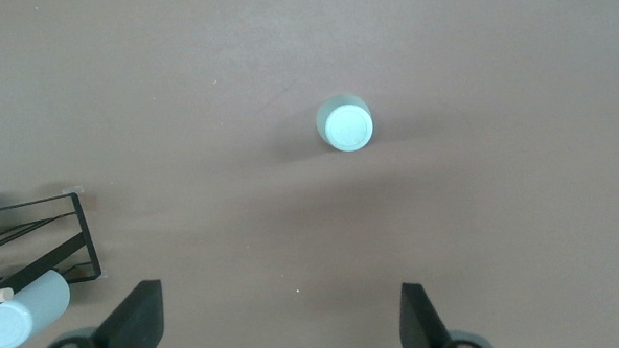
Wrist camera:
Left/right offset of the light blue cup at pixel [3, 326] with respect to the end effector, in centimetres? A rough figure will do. Left: 32 cm.
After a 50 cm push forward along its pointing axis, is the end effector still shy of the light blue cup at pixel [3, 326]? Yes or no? No.
